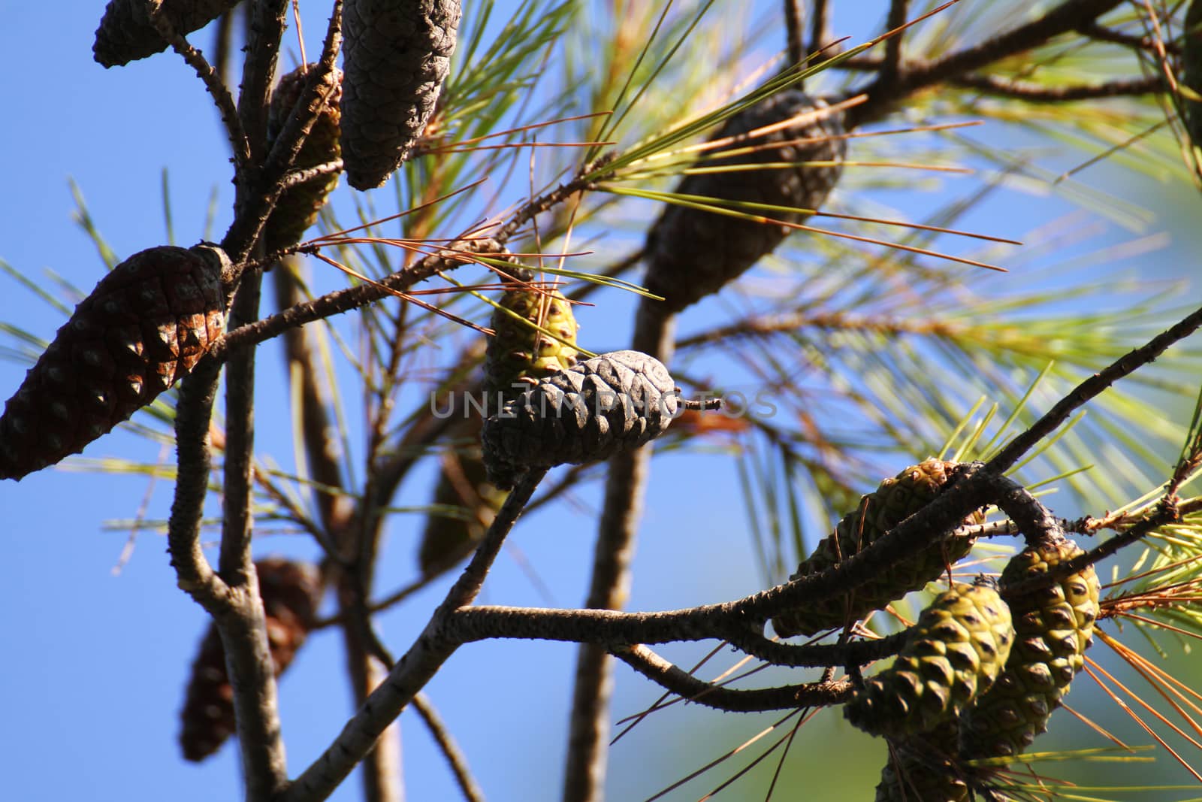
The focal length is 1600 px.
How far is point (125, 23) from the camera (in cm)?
51.3
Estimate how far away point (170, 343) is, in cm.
49.5
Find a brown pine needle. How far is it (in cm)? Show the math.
Location: (784, 222)
Edges: (596, 186), (1004, 270)
Size in pixels = √((1004 − 596)² + (270 − 186)²) = 417 px
True size ≈ 14.5 cm
Depth = focal length × true size ÷ size in pixels = 1600 × 14.5 ÷ 417 = 55.6 cm
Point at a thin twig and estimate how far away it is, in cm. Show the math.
Location: (729, 694)
Edges: (613, 653), (844, 701)
Size in pixels = √((844 − 613)² + (701 − 653)²) = 236 px
True size ≈ 7.4 cm
Depth = focal length × true size ÷ size in pixels = 1600 × 7.4 ÷ 236 = 50.2 cm
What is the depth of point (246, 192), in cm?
52.0
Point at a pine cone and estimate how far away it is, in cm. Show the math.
Location: (1035, 653)
Edges: (992, 757), (1076, 545)
Size in pixels = √((1076 − 992)² + (757 − 545)²) = 228 px
True size ≈ 6.8 cm
Depth = focal length × true size ÷ size in pixels = 1600 × 6.8 ÷ 228 = 47.7 cm
